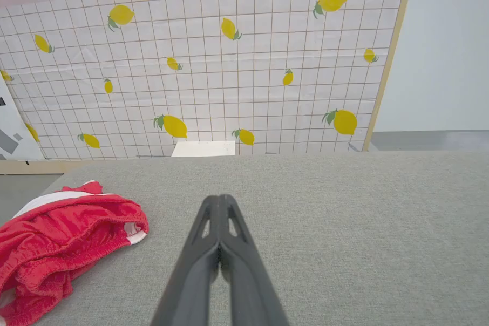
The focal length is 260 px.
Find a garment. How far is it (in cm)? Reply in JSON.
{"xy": [77, 223], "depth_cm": 27.5}
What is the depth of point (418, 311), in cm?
21.3
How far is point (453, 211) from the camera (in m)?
0.30
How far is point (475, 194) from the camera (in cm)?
32.2
